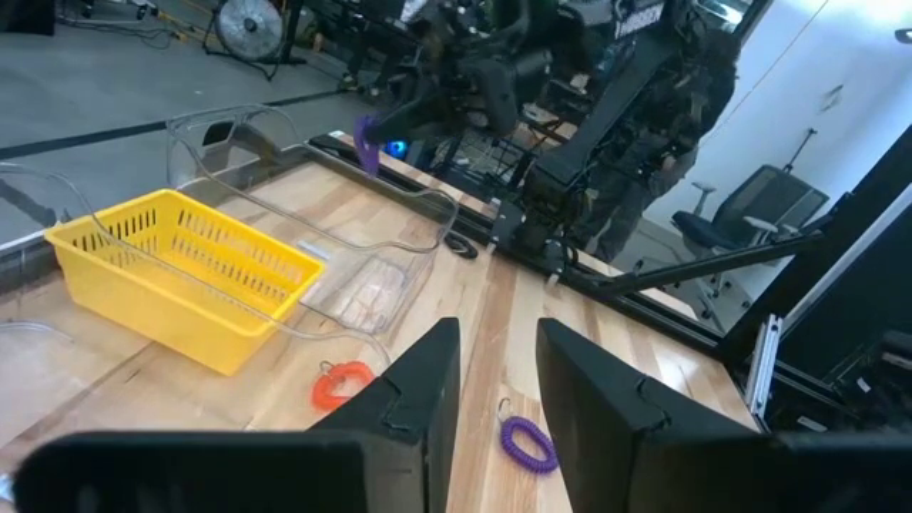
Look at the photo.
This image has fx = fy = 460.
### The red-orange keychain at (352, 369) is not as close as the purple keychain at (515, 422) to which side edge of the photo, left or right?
right

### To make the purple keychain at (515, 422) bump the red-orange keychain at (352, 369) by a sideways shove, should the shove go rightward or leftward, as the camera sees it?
leftward

